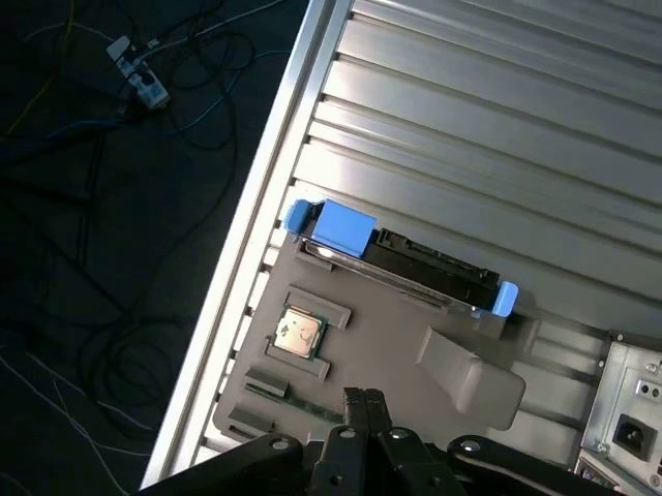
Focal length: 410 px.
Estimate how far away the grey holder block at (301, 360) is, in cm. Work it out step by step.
Actual span ≈ 5.5 cm
Endpoints: (265, 344), (327, 373)
Span in pixels = √((327 - 265)² + (373 - 344)²) = 68 px
Distance = focal length × actual span / span in pixels = 410 × 5.5 / 68 = 33.2 cm
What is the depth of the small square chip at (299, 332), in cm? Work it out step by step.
Actual span ≈ 3.5 cm
Endpoints: (278, 324), (318, 340)
Span in pixels = √((318 - 278)² + (340 - 324)²) = 43 px
Distance = focal length × actual span / span in pixels = 410 × 3.5 / 43 = 33.4 cm
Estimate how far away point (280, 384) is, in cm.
33.1
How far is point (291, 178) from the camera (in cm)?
35.8
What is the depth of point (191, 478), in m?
0.09
